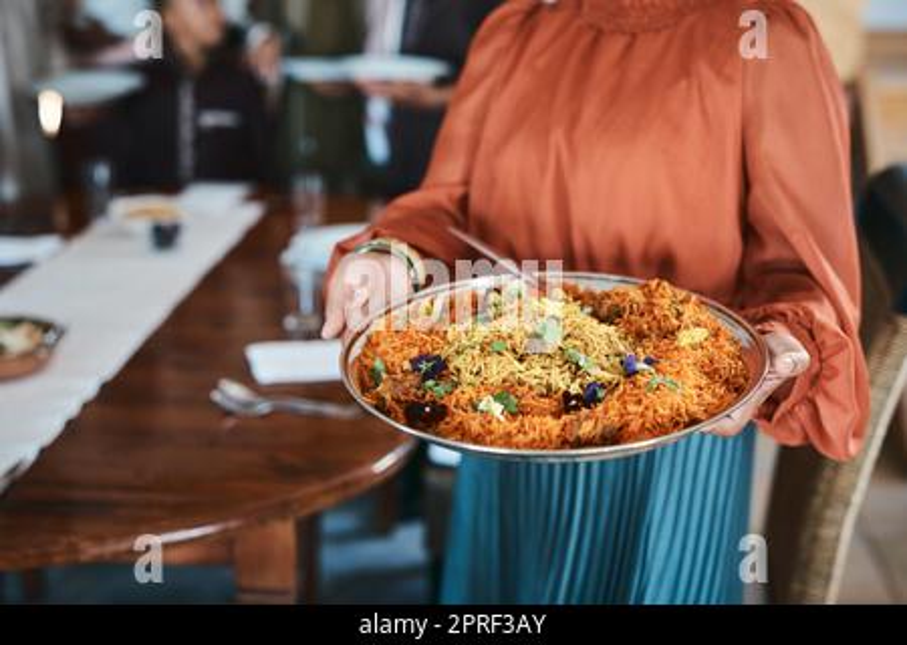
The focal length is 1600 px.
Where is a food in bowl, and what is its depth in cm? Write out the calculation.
Position in the image: (551, 365)
Edges: (353, 369), (744, 361)
Apparent size = sqrt((744 - 353)^2 + (369 - 361)^2) = 391 px
Physical size ≈ 33.8 cm
Distance from the camera = focal length * physical size / apparent size = 1600 * 33.8 / 391 = 138.3 cm
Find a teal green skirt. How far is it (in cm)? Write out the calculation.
Position in the image: (603, 527)
Edges: (450, 547), (748, 510)
Apparent size = sqrt((748 - 450)^2 + (547 - 510)^2) = 300 px
Physical size ≈ 30.4 cm
Distance from the camera = focal length * physical size / apparent size = 1600 * 30.4 / 300 = 162.1 cm
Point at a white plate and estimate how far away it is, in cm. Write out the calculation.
Position in the image: (91, 85)
Edges: (35, 89), (144, 83)
Apparent size = sqrt((144 - 35)^2 + (89 - 83)^2) = 109 px
Physical size ≈ 27.6 cm
Distance from the camera = focal length * physical size / apparent size = 1600 * 27.6 / 109 = 405.1 cm
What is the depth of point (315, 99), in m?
4.25
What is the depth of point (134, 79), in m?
4.14
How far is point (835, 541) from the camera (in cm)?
172.0
